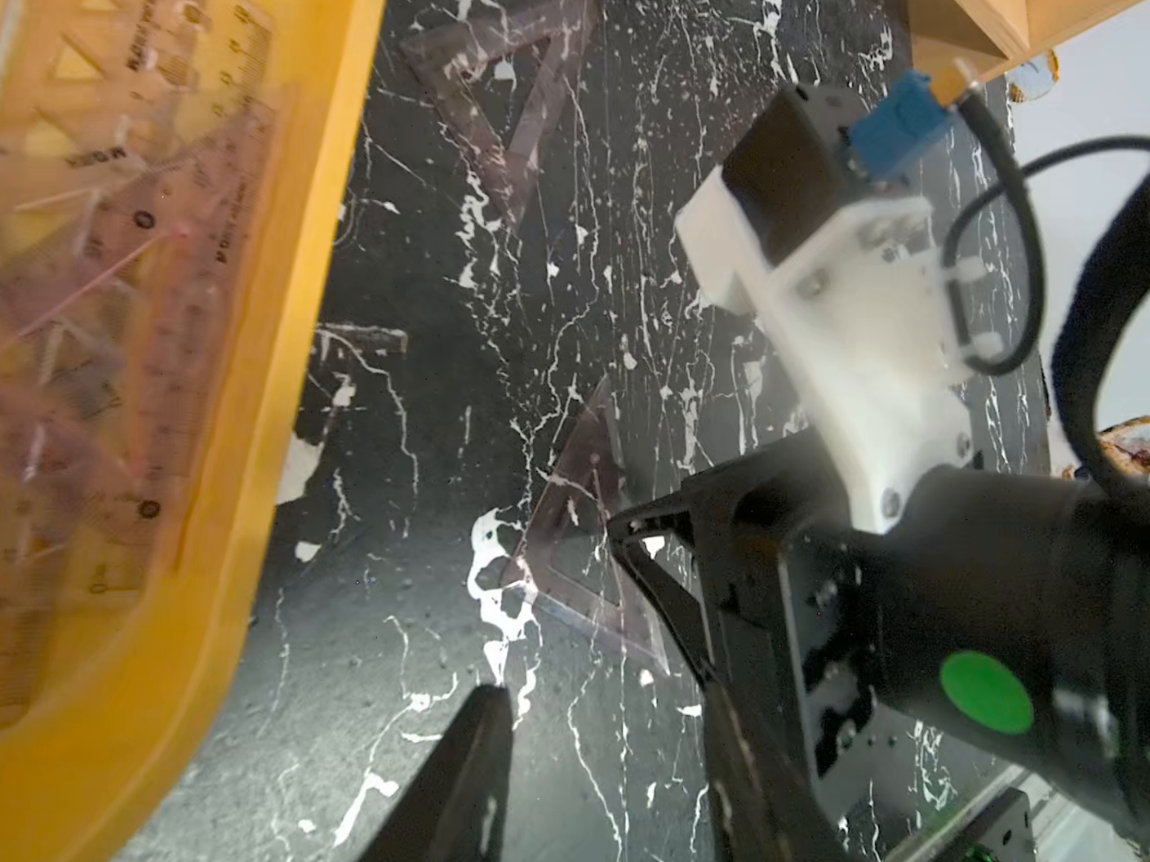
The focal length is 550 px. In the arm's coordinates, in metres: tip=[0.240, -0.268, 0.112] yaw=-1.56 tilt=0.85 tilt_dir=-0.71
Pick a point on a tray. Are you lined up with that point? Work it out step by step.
Tray: at (306, 265)
Going straight down, the gripper lands at: (424, 609)
Offset right in the image ~ -0.046 m
Offset up in the image ~ 0.077 m
Image right, in the arm's axes = (cos(yaw), sin(yaw)) = (cos(-1.56), sin(-1.56)) = (0.011, -1.000)
Image up, in the arm's axes = (-sin(yaw), cos(yaw)) = (1.000, 0.011)
Move = offset right * image right + offset up * image up = -0.046 * (0.011, -1.000) + 0.077 * (1.000, 0.011) = (0.076, 0.047) m
New position = tip + move = (0.240, -0.268) + (0.076, 0.047) = (0.316, -0.221) m
Distance to move = sqrt(0.076**2 + 0.047**2) = 0.089 m
Lined up (within 0.02 m)? 0.089 >= 0.02, so no
